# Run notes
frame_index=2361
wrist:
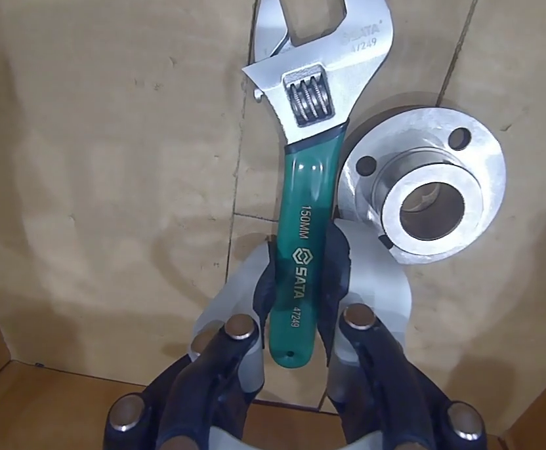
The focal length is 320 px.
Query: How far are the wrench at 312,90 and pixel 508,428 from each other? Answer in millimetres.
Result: roughly 219 mm
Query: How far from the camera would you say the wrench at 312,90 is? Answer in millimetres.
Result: Approximately 108 mm.
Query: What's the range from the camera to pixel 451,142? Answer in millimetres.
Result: That's 107 mm.
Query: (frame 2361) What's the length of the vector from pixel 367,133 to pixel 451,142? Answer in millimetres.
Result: About 30 mm, straight-line.
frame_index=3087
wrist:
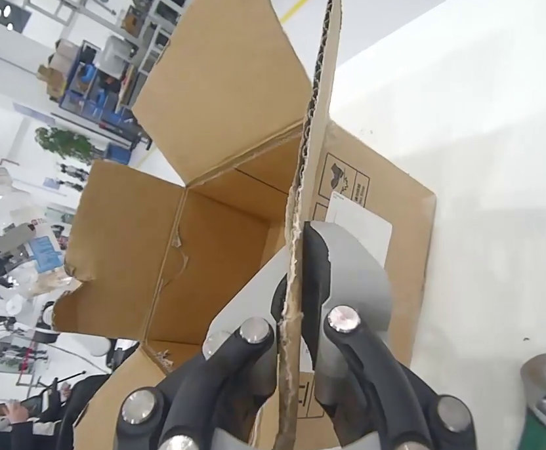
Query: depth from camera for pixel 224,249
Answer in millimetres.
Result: Around 490 mm.
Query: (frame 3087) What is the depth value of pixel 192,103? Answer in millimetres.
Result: 329 mm from the camera.
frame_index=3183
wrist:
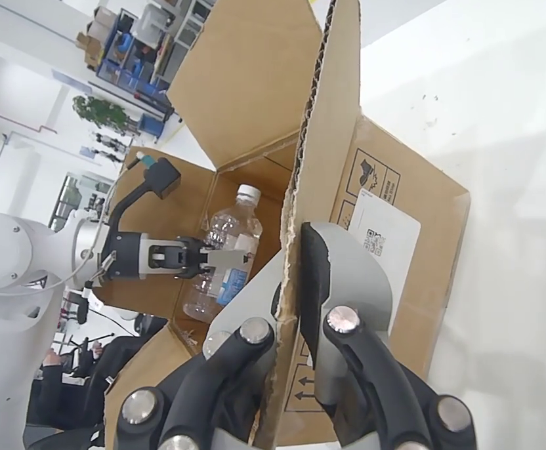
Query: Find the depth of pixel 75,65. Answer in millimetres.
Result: Pixel 75,65 sits about 4943 mm away.
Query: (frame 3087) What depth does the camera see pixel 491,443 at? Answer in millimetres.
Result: Pixel 491,443 sits about 198 mm away.
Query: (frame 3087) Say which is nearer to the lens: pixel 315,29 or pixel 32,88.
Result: It looks like pixel 315,29 is nearer.
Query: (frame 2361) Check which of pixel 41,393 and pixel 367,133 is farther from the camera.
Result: The farther one is pixel 41,393.
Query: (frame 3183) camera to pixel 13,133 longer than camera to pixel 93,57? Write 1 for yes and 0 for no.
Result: 1
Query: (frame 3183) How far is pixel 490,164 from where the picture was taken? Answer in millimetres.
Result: About 285 mm from the camera.
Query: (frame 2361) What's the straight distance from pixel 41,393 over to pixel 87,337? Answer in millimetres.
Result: 48 mm or so.
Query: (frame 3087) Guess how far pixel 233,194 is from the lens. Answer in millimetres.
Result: Looks like 448 mm.
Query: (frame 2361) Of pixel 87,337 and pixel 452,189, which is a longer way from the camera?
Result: Pixel 87,337 sits farther back.
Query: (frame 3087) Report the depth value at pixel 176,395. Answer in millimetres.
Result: The camera is 74 mm from pixel 176,395.
